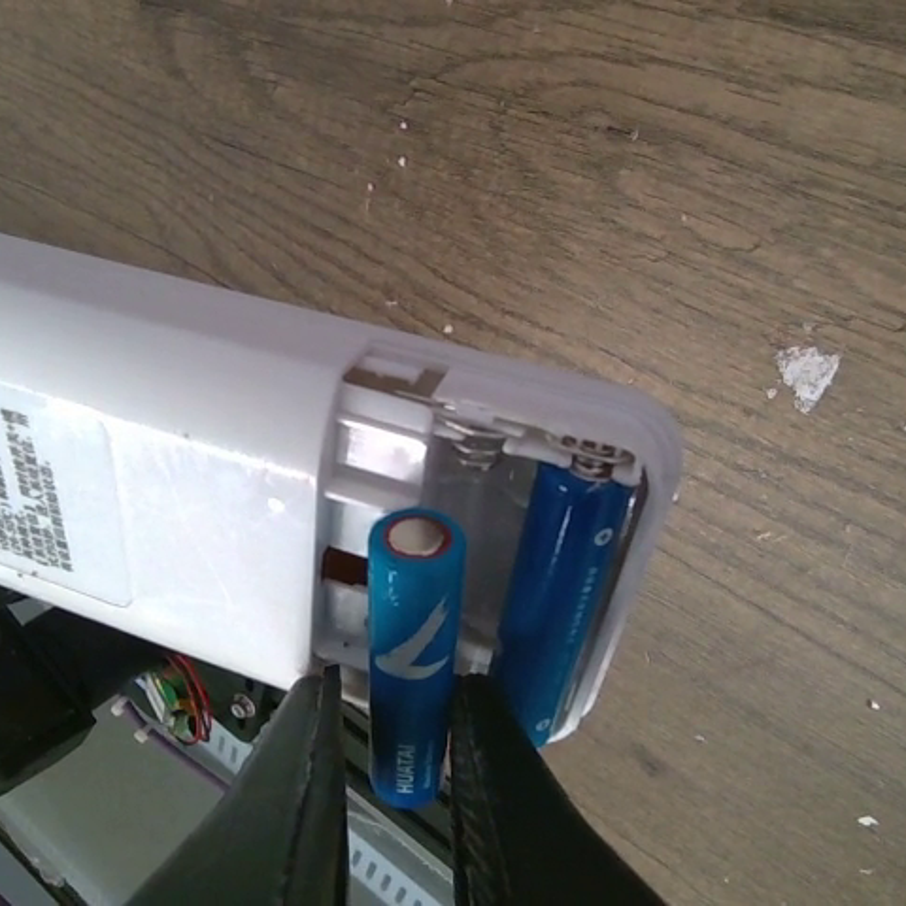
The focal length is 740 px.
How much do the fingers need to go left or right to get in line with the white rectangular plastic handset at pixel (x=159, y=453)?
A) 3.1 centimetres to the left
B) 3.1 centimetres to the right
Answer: A) 3.1 centimetres to the left
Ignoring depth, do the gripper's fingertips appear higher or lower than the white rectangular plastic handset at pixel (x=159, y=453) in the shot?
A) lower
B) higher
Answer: A) lower
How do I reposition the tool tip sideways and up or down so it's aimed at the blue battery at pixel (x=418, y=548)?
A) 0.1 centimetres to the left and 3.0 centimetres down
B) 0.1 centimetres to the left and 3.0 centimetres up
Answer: B) 0.1 centimetres to the left and 3.0 centimetres up
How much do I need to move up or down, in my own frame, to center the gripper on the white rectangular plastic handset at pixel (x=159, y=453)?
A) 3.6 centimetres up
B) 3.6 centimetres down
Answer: A) 3.6 centimetres up
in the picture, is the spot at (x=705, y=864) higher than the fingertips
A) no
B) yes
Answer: A) no
